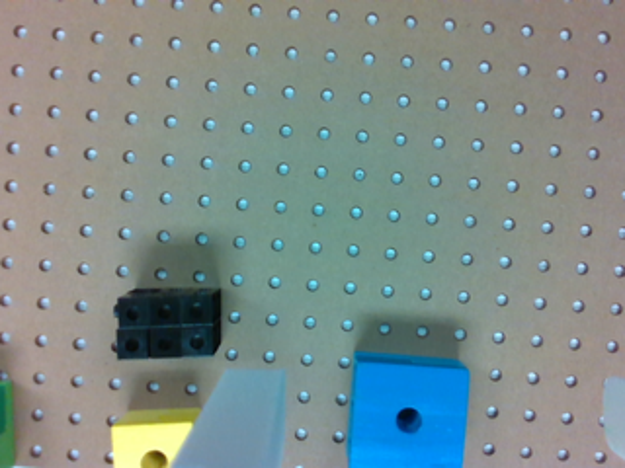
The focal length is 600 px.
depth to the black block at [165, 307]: 36.7 cm
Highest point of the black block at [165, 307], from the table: 3.8 cm
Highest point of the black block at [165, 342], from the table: 3.9 cm
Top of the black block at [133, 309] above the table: 3.8 cm
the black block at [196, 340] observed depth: 36.6 cm
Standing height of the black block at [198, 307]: 3.8 cm
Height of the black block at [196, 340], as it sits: 3.9 cm
